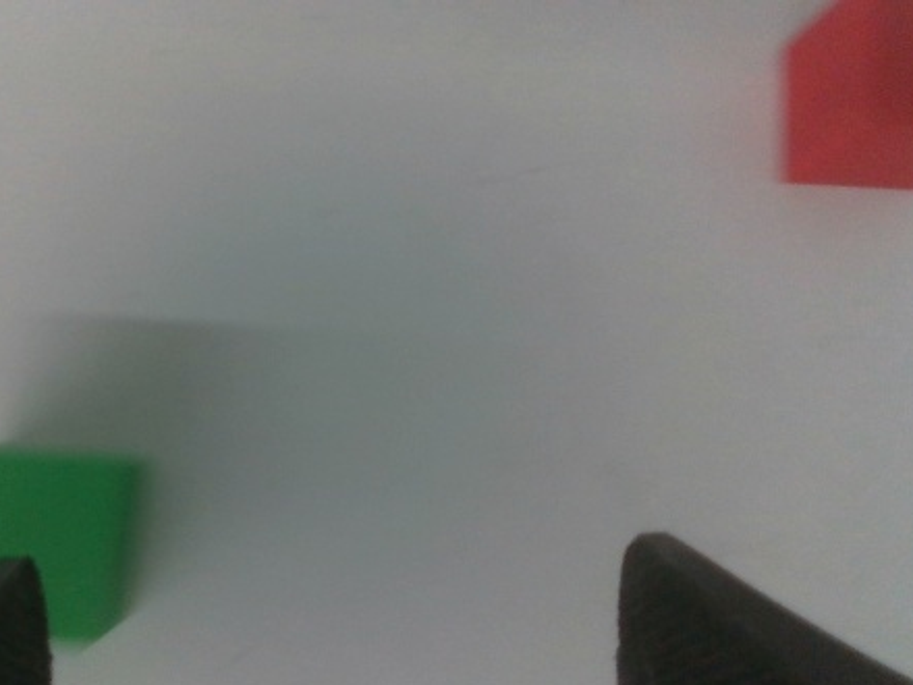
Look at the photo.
If every pixel's x is replaced by the image width minus x, which side of the red cube seen at 882,59 does the green cube seen at 38,505 land on, left or right?
Options: left | right
Answer:
right
Answer false or true: the red cube seen at 882,59 is to the right of the green cube seen at 38,505.
Options: true | false
Answer:
true
